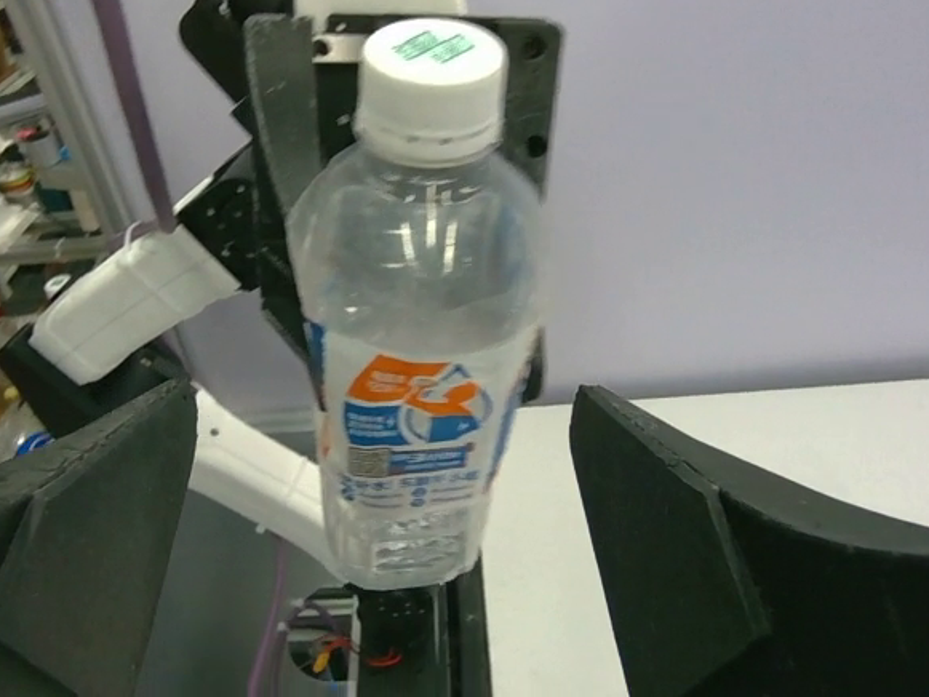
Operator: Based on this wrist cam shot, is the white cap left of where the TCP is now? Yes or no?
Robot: no
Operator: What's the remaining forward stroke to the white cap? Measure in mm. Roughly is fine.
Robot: about 42 mm
